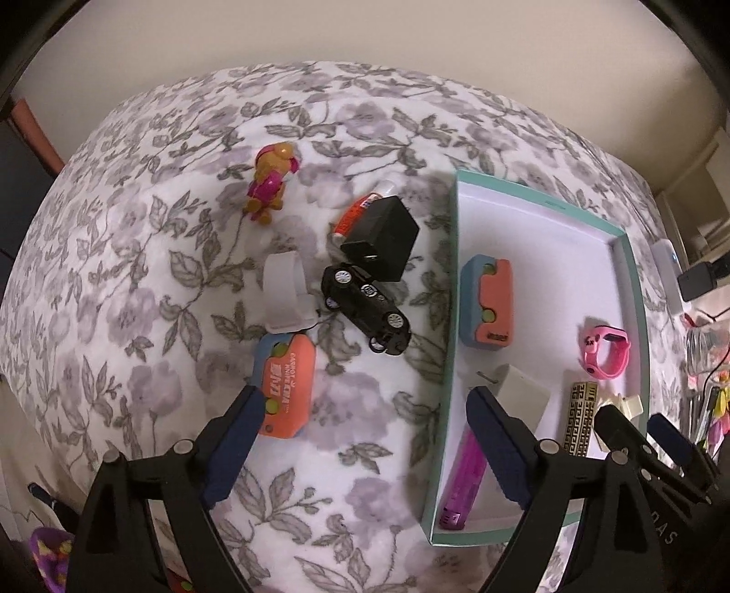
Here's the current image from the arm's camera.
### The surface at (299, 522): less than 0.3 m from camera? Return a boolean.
true

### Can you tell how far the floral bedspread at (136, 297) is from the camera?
I'd estimate 202 mm.

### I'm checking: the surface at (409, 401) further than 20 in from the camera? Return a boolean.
false

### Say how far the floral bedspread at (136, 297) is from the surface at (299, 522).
Approximately 241 mm.

